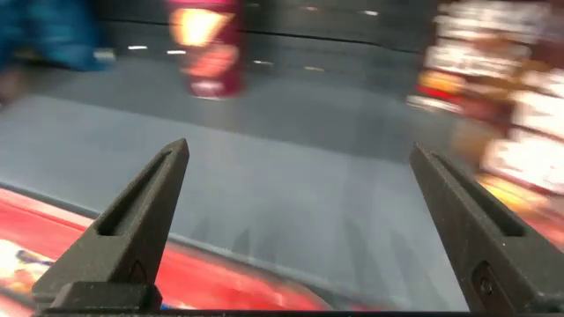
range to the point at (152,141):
28.4 cm.
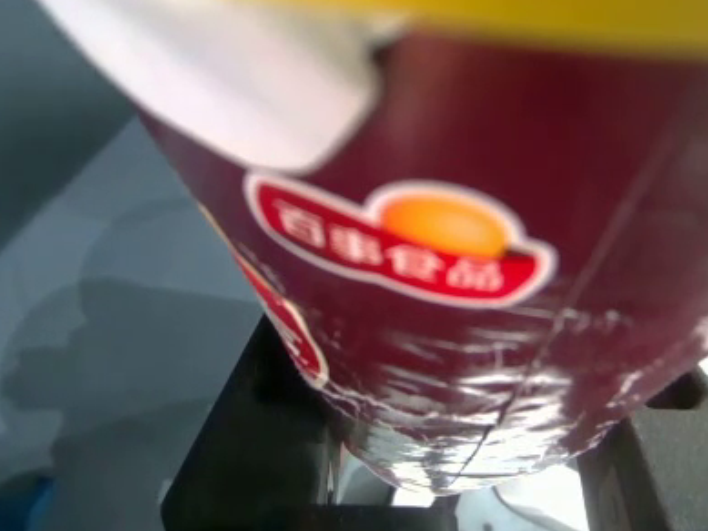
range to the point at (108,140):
29.1 cm.
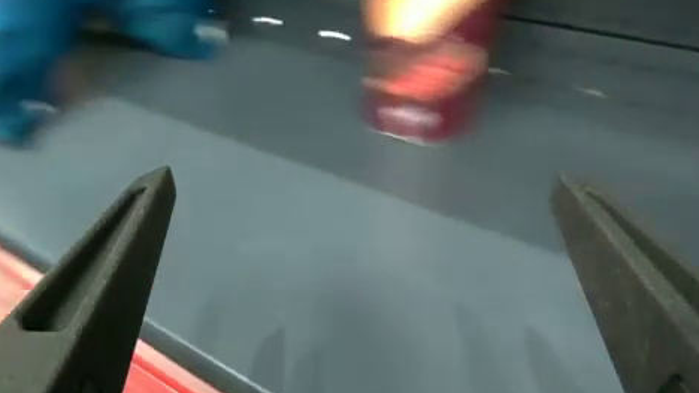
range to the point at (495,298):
21.1 cm.
